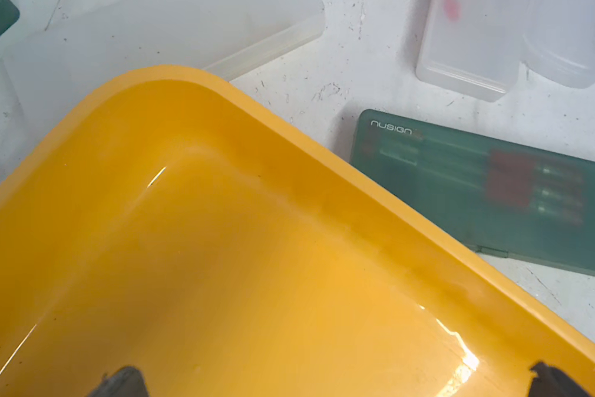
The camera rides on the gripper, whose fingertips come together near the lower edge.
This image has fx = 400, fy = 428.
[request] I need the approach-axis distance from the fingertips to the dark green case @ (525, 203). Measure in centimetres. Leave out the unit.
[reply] 15.8
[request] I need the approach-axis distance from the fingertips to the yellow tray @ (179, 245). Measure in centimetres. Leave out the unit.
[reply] 13.4
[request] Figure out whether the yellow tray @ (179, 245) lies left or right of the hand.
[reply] left
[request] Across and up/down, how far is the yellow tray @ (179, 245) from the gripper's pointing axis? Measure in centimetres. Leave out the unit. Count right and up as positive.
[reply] [-10.2, -6.3]
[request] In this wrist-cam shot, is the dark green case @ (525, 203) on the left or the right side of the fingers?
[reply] right
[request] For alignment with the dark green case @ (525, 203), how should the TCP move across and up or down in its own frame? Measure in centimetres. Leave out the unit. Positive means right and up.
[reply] [11.7, -5.0]
